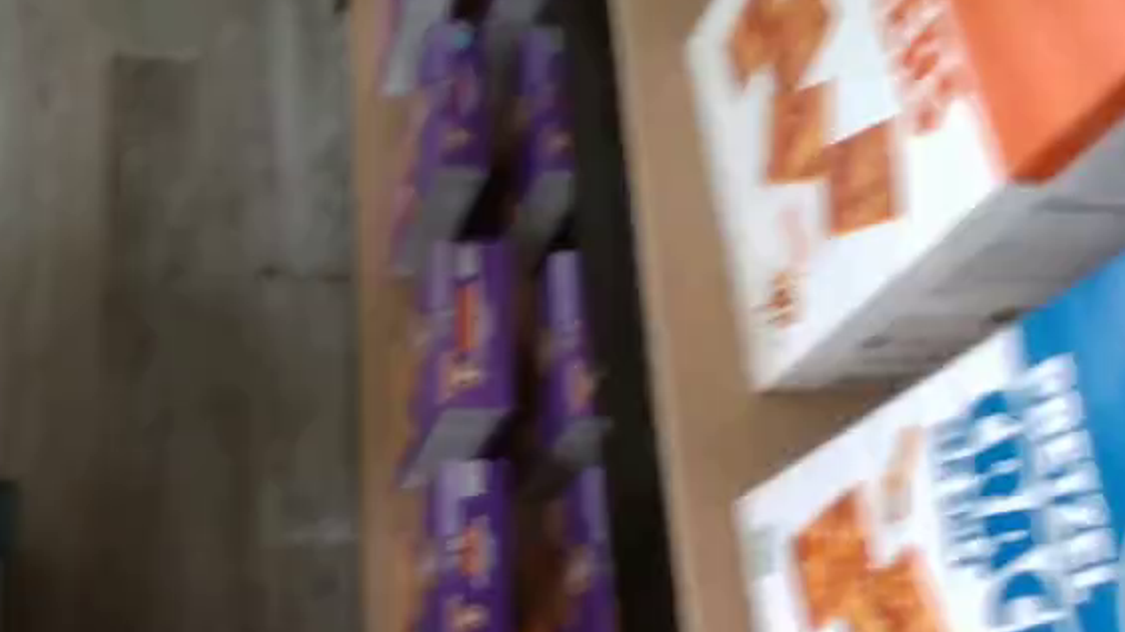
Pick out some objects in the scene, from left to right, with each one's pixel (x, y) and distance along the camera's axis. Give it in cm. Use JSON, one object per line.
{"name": "blue cracker box", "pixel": [447, 141], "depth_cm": 94.5}
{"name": "purple snack box", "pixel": [465, 377], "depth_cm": 87.1}
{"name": "purple snack box", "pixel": [547, 143], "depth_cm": 99.1}
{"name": "purple snack box", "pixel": [571, 427], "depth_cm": 91.1}

